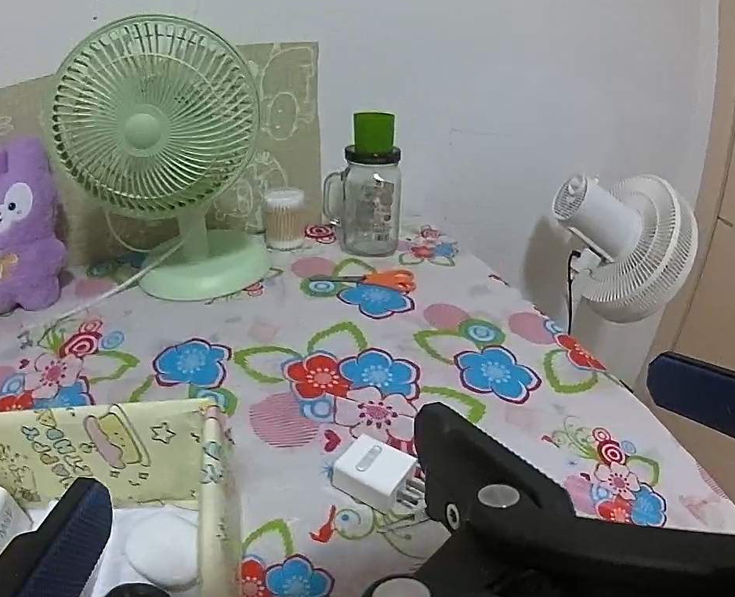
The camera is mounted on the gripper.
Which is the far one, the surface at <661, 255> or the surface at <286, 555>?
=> The surface at <661, 255>.
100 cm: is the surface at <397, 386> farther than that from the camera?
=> No.
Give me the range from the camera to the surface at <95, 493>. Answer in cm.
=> 9.3 cm.
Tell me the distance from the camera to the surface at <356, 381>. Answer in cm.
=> 42.1 cm.
